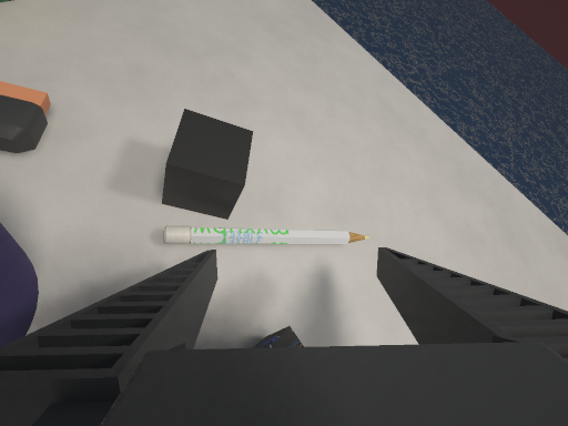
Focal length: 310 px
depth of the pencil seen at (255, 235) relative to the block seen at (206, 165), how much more 0.026 m
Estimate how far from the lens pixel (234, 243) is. 0.183 m
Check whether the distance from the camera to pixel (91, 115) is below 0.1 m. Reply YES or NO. NO
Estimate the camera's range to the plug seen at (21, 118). 0.157 m
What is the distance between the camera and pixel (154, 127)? 0.207 m
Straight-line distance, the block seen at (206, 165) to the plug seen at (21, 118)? 0.097 m
